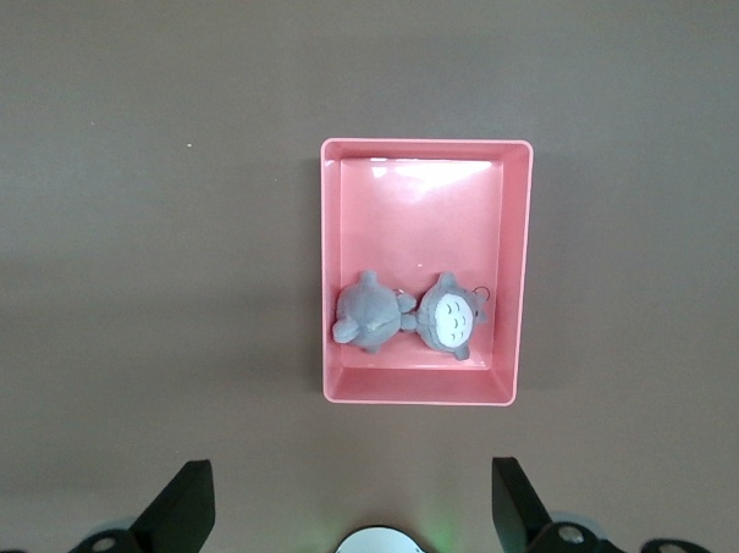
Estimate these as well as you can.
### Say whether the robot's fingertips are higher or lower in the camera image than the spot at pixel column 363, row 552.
higher

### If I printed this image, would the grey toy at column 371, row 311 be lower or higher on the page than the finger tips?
higher

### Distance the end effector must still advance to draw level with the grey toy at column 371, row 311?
17.5 inches

